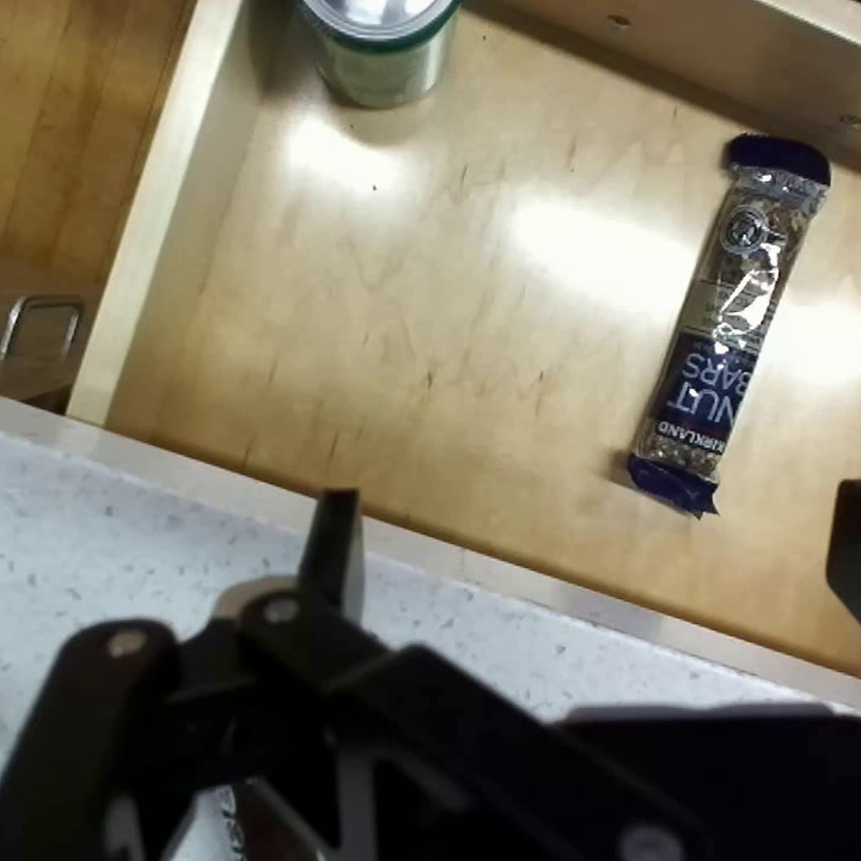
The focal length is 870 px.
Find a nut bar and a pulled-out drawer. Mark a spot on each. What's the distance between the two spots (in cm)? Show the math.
Nut bar: at (726, 335), depth ≈ 36.4 cm
Pulled-out drawer: at (427, 394), depth ≈ 37.8 cm
Difference in the image plane ≈ 12.7 cm
Depth difference = 37.8 - 36.4 = 1.4 cm
Total distance = √(difference in the image plane² + depth difference²) = √(12.7² + 1.4²) = 12.8 cm
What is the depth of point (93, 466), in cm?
21.9
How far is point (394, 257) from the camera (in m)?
0.369
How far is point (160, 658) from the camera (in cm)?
10.5
